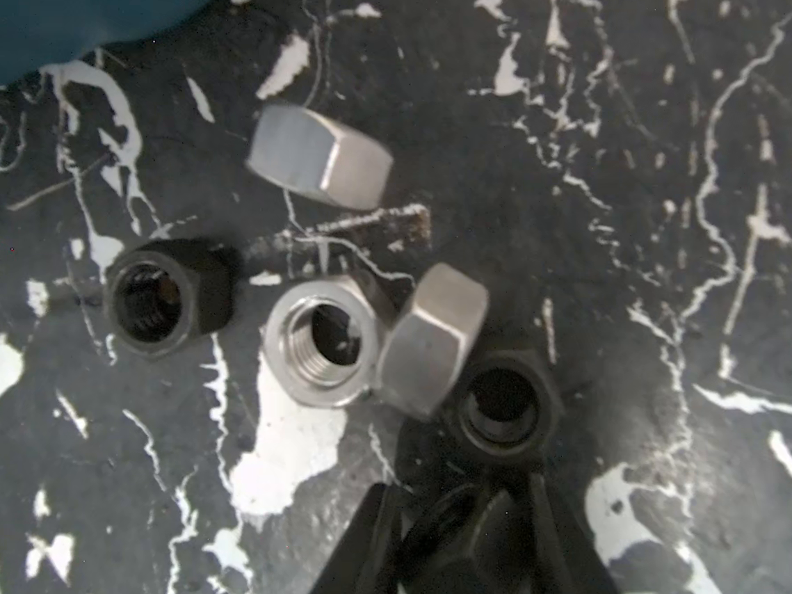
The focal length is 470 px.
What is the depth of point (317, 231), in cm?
10.2
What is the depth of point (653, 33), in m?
0.092
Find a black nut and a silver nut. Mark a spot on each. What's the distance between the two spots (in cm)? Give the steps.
Black nut: at (154, 309), depth ≈ 10.1 cm
Silver nut: at (432, 339), depth ≈ 7.6 cm
Difference in the image plane ≈ 6.2 cm
Depth difference = 10.1 - 7.6 = 2.5 cm
Distance = √(difference in the image plane² + depth difference²) = √(6.2² + 2.5²) = 6.7 cm
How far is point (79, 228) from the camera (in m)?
0.108
